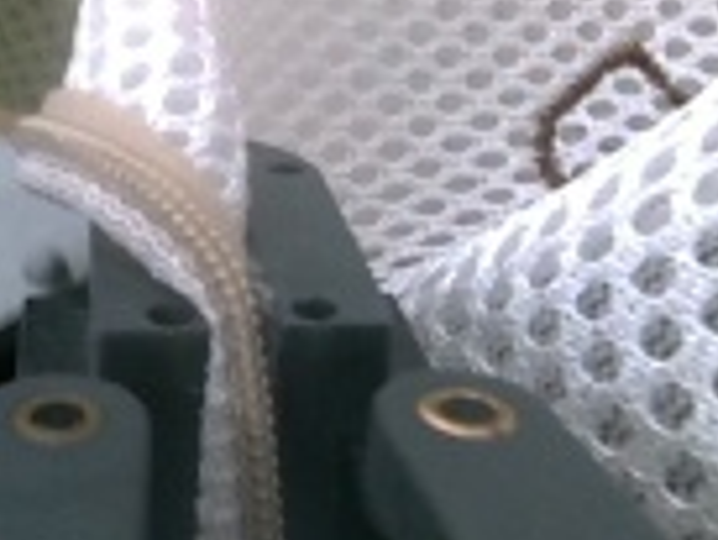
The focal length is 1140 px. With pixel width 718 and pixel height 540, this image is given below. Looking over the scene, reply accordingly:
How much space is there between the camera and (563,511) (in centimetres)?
6.5

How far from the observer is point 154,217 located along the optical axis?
3.54 inches

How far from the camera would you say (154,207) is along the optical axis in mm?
90

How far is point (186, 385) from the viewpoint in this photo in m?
0.082

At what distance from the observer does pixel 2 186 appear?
0.308 feet
